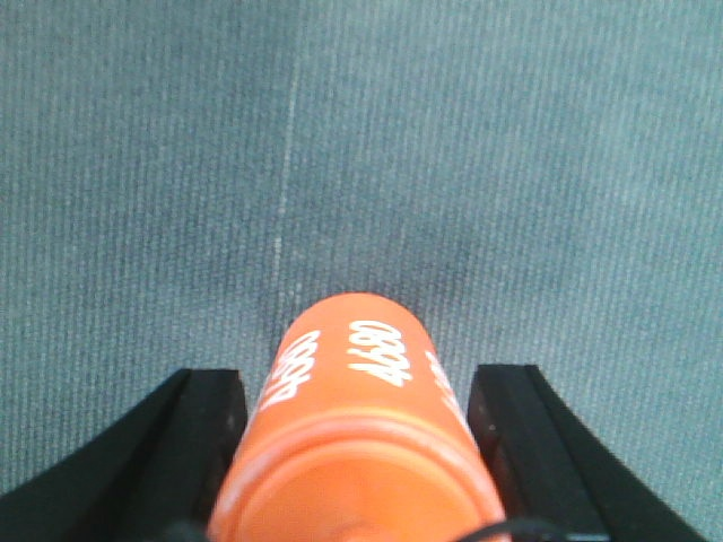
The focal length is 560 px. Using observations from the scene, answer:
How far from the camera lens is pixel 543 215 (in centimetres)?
14.5

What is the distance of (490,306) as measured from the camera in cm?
15.0

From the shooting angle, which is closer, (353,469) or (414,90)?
(353,469)

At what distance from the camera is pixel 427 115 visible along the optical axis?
14.4cm

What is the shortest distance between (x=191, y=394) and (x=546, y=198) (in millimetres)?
99

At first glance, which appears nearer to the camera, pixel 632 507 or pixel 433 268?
pixel 632 507

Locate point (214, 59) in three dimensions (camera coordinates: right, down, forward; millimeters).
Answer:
(-35, -48, 144)

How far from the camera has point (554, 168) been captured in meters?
0.14

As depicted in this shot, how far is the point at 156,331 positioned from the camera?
15.7cm

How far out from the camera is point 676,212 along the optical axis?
142 mm

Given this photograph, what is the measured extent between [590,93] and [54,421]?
17.2 cm

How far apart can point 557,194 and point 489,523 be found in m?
0.09

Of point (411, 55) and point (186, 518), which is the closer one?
point (186, 518)

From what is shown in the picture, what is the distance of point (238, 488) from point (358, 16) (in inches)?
4.43

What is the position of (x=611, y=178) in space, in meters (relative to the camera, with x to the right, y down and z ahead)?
(0.067, -0.017, 0.142)

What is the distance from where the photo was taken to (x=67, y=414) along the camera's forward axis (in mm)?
163

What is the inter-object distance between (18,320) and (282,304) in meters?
0.08

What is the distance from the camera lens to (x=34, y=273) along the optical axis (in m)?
0.16

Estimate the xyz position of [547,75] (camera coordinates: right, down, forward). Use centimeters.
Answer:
(4.9, -4.3, 14.0)

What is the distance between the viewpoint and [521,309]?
150 mm

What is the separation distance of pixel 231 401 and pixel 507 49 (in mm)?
106
